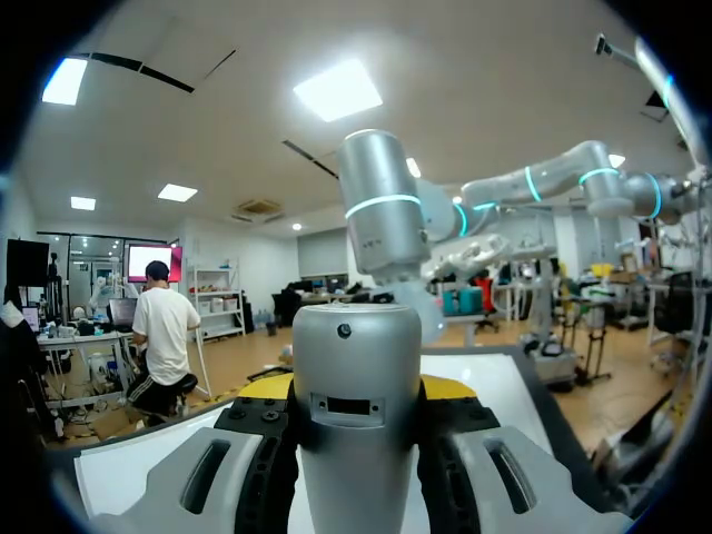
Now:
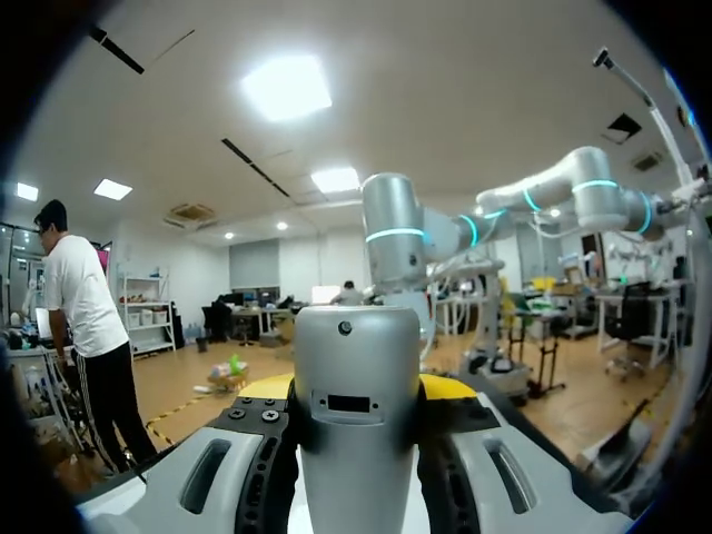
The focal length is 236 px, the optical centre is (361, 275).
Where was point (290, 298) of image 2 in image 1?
[359, 284]
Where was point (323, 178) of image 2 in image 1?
hidden
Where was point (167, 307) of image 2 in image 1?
[237, 295]
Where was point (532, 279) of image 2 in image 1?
[591, 266]
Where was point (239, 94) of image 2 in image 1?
[293, 101]
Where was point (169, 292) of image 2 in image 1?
[239, 281]
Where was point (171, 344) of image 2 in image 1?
[241, 329]
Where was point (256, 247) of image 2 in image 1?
[324, 237]
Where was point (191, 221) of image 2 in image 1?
[259, 216]
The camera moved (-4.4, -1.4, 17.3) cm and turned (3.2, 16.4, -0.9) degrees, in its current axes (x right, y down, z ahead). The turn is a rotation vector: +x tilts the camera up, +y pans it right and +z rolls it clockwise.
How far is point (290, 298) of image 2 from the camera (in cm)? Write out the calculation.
In image 1: (359, 284)
Lens distortion: small
With the camera's turn undone = (359, 284) rotated by (-3.2, -16.4, 0.9) degrees = (289, 297)
Shift in x = 289 − 290 = -1 px, too small to triangulate
Depth by eye ≈ 502.3 cm
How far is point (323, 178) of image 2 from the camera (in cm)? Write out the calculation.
In image 1: hidden, so can't triangulate
Depth by eye ≈ 305.3 cm
